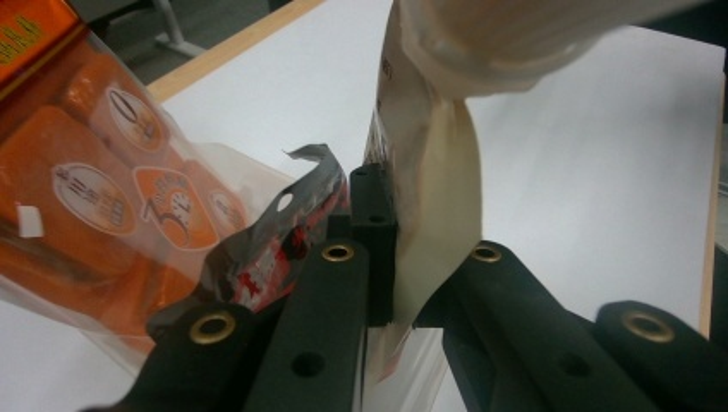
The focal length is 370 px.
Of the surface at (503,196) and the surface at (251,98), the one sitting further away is the surface at (251,98).
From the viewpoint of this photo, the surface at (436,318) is 86 millimetres away.
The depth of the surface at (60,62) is 168 millimetres.
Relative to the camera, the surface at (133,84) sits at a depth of 206 millimetres.
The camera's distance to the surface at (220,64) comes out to 471 millimetres.
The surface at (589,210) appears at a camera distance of 307 millimetres.
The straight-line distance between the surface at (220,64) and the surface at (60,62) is 328 millimetres.
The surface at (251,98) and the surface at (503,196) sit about 280 millimetres from each other.
